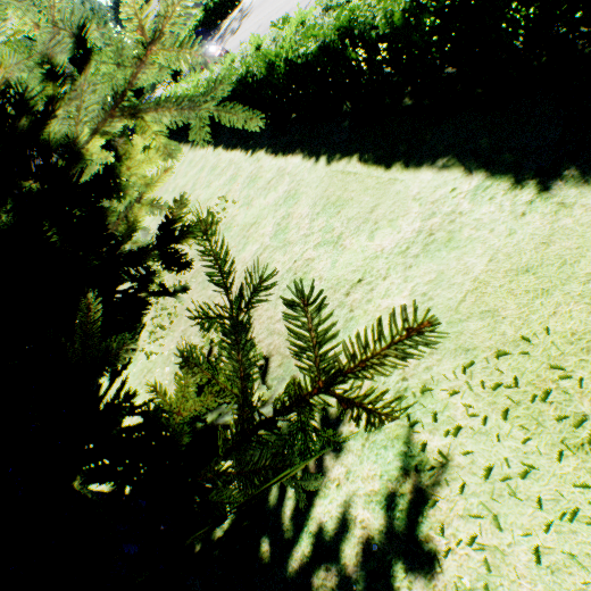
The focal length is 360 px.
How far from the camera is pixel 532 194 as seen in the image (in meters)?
3.58

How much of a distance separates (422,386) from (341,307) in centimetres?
166

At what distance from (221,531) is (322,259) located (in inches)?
149

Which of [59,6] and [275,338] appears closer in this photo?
[59,6]

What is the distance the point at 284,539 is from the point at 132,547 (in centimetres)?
221

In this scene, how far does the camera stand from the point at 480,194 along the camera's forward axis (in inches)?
159

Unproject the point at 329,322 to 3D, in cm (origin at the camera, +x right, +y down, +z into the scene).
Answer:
(46, 35, 486)

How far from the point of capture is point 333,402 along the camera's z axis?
4.18 metres

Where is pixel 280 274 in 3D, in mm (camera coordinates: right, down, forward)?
(-255, -376, 6313)

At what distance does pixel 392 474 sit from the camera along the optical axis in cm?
333

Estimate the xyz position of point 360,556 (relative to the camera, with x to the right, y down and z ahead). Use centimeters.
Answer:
(57, 224, 321)

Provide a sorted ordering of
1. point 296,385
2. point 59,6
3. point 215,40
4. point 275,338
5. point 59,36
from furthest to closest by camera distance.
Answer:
point 215,40
point 275,338
point 59,6
point 59,36
point 296,385

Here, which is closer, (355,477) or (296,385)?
(296,385)

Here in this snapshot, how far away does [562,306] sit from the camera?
9.66 feet

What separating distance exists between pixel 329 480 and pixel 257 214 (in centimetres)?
594

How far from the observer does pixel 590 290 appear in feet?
9.35

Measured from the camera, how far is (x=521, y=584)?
240 cm

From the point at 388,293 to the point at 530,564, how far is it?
2668 millimetres

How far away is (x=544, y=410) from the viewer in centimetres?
272

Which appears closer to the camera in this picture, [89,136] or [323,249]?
[89,136]

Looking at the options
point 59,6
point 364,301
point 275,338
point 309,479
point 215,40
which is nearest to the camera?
point 59,6

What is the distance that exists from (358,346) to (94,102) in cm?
332

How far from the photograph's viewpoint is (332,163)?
22.5 ft
